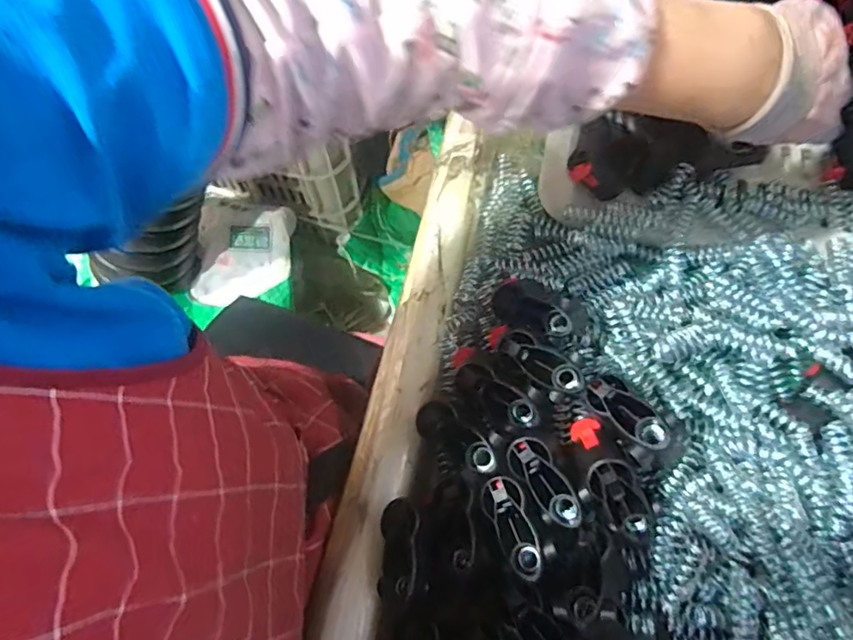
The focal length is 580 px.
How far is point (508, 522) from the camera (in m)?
0.35
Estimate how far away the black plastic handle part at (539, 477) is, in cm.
37.1
